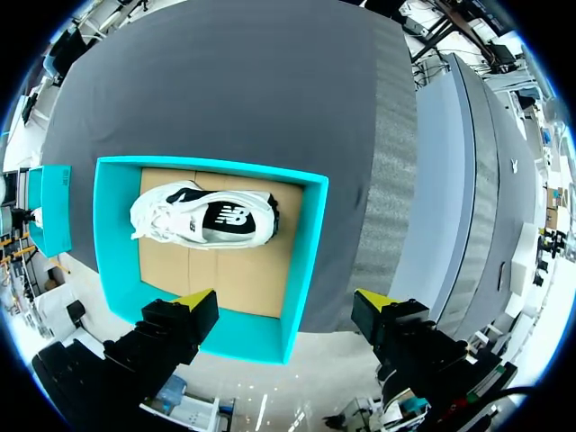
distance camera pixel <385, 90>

0.323 m

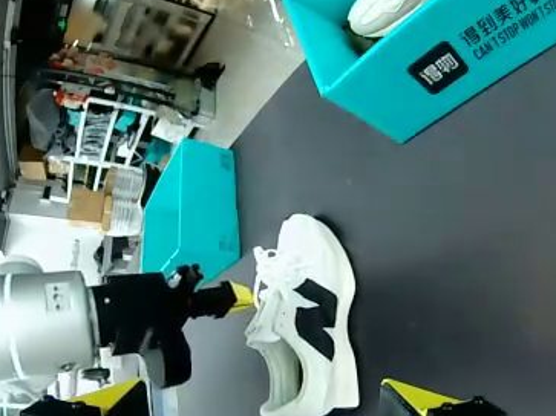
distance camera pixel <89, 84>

2.725 m

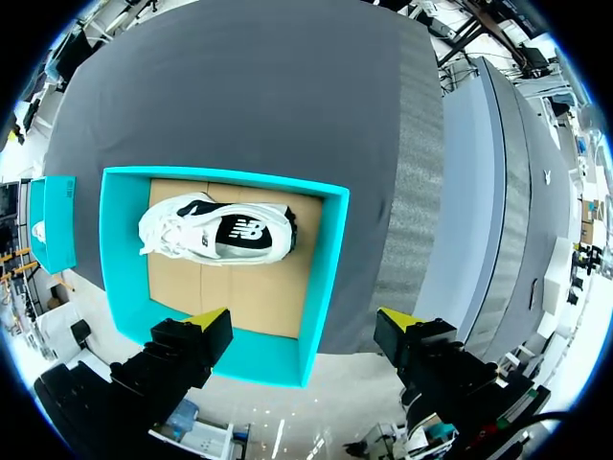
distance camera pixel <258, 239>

0.298 m

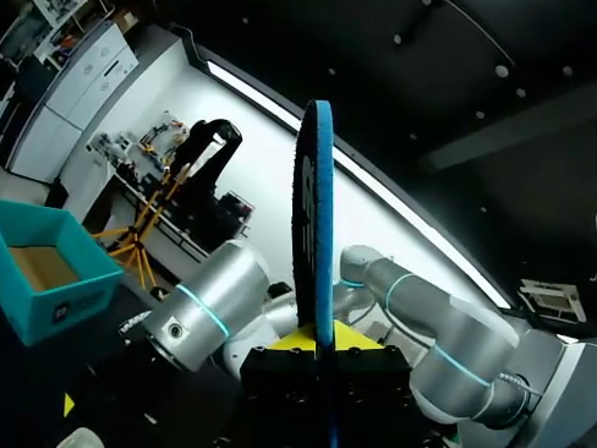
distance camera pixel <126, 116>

2.626 m

